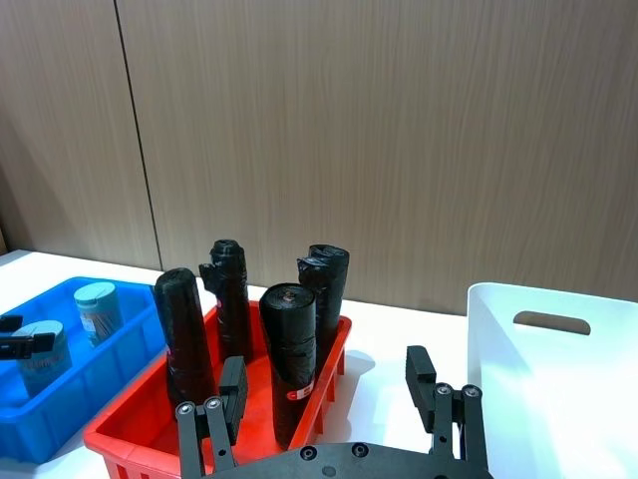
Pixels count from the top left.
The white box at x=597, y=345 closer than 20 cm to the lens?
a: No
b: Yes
a
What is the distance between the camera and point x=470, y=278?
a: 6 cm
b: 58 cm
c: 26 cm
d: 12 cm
b
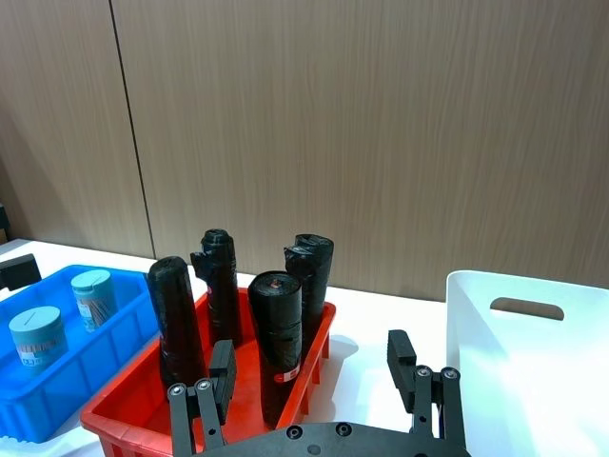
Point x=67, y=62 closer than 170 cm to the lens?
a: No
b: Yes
b
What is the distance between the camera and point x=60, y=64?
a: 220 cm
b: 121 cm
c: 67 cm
c
